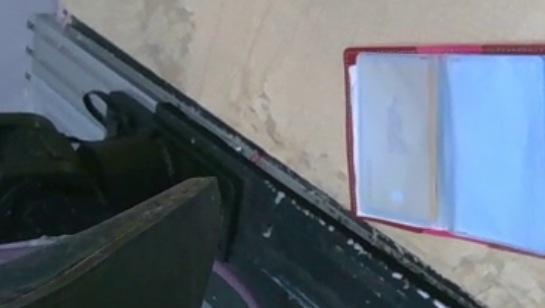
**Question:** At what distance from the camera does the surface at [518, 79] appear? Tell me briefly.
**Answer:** 287 mm, roughly.

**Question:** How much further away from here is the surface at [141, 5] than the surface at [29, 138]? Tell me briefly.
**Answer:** Something like 96 mm.

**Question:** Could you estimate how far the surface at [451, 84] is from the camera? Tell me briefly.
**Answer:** Roughly 321 mm.

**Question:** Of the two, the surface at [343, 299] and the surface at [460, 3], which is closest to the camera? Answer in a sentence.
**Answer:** The surface at [460, 3] is nearer the lens.

